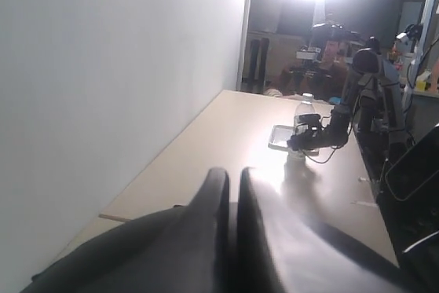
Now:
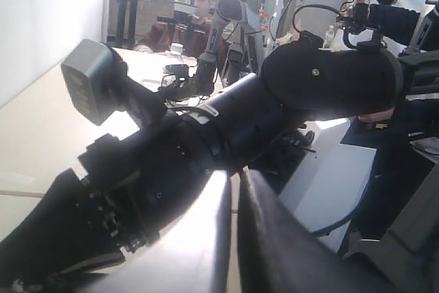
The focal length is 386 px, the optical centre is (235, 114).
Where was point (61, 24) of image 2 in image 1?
[208, 75]
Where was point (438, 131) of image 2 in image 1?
out of view
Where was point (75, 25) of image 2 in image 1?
[218, 74]
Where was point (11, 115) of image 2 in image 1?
[170, 156]
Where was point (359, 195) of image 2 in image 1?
out of view
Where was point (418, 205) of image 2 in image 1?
out of view
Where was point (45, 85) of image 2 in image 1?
[194, 129]
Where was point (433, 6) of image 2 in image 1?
out of view
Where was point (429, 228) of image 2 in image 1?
out of view
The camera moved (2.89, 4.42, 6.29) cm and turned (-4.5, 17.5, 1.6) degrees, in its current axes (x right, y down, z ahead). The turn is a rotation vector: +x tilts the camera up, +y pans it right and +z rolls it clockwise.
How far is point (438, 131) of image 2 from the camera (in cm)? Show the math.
Match in image 1: out of view, so can't triangulate
Depth by eye ≈ 107.3 cm
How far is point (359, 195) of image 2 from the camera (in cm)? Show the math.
Match in image 1: out of view, so can't triangulate
Depth by eye ≈ 103.7 cm
